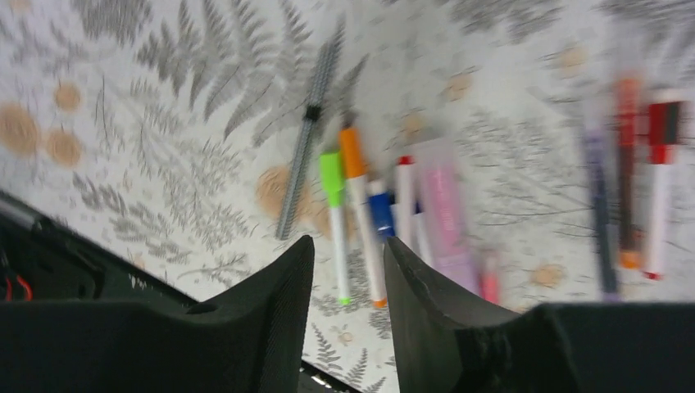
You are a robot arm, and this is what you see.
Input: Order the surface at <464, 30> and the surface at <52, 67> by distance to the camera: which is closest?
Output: The surface at <464, 30>
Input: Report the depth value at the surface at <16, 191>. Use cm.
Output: About 28.2 centimetres
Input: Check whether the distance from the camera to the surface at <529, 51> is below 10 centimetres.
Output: No
